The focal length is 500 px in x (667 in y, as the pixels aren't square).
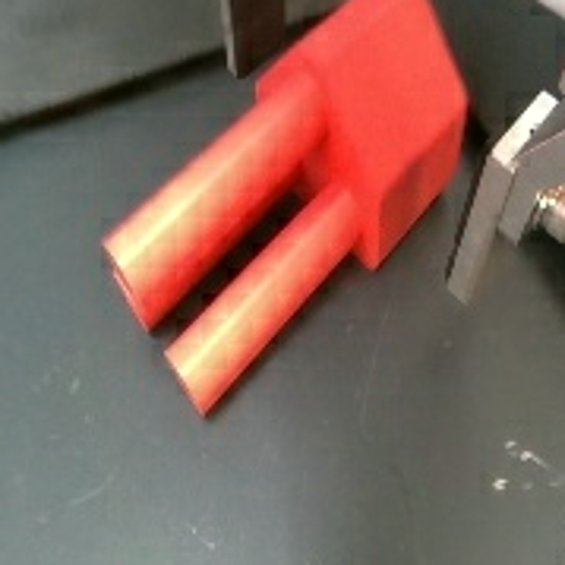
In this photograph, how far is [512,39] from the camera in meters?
0.165

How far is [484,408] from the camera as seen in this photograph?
131mm

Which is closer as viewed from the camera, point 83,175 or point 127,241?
point 127,241

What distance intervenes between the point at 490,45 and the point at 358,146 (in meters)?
0.079

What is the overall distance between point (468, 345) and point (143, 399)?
92mm

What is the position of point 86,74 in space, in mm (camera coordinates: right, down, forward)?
(-73, -58, 186)

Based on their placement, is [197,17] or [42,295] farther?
[197,17]

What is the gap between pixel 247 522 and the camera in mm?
122

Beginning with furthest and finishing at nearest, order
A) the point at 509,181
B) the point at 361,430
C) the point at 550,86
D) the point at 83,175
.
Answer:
the point at 83,175
the point at 550,86
the point at 361,430
the point at 509,181

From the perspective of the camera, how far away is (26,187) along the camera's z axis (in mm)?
177

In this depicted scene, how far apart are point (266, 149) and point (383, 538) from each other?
76 millimetres

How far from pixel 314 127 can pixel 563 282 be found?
3.44 inches

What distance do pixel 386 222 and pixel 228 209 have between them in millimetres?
47

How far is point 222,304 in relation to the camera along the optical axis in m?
0.130

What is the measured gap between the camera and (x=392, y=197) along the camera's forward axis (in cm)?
13.7

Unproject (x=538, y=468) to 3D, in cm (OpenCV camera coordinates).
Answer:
(6.5, 3.6, 12.3)

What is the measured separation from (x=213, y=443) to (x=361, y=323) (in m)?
0.049

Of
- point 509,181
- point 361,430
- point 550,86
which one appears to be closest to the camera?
point 509,181

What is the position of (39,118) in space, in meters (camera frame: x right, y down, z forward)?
(-0.093, -0.047, 0.193)

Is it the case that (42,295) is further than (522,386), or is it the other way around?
(42,295)

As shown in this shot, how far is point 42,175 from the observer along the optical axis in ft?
0.589

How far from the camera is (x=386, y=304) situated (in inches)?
5.83

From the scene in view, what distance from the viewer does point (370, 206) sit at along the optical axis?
0.444ft
